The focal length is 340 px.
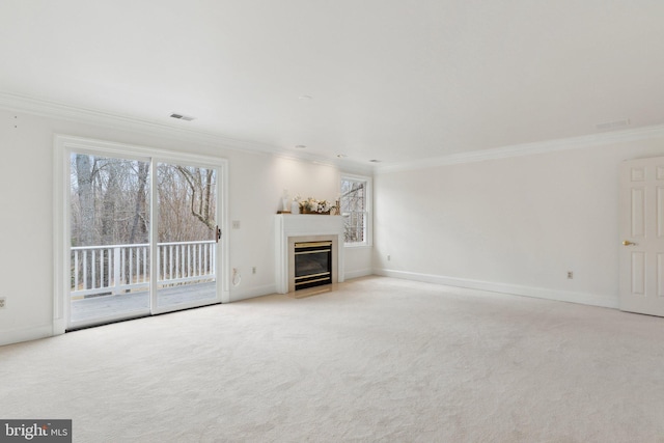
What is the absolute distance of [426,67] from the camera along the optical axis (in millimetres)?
2861

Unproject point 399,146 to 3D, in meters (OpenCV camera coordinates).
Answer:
(1.17, -1.28, 5.80)

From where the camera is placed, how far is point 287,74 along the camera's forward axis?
2992 mm

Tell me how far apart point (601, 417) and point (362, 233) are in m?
5.86

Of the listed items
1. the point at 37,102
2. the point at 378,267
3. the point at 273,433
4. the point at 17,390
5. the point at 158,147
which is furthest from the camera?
the point at 378,267

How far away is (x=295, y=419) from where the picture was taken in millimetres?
2145

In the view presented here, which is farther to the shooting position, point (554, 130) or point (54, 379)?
point (554, 130)

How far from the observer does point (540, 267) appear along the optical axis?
5539mm

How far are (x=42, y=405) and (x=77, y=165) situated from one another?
285 centimetres

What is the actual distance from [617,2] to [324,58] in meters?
1.89

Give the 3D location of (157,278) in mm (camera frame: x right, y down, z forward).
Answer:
(-2362, 771, 4562)

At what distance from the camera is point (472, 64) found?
9.18ft

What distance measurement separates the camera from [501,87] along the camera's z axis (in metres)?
3.26

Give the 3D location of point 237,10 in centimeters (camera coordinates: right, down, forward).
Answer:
(-59, -130, 209)

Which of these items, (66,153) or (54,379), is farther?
(66,153)

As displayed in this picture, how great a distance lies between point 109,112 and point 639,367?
5.95 metres

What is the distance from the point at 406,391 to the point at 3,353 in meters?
3.74

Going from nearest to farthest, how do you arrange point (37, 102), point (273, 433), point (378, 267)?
point (273, 433) < point (37, 102) < point (378, 267)

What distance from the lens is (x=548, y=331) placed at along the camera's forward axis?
3.87m

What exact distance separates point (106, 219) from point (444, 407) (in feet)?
14.7

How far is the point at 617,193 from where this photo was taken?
485 centimetres

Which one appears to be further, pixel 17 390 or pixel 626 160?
pixel 626 160

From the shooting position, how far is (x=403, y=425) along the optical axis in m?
2.08
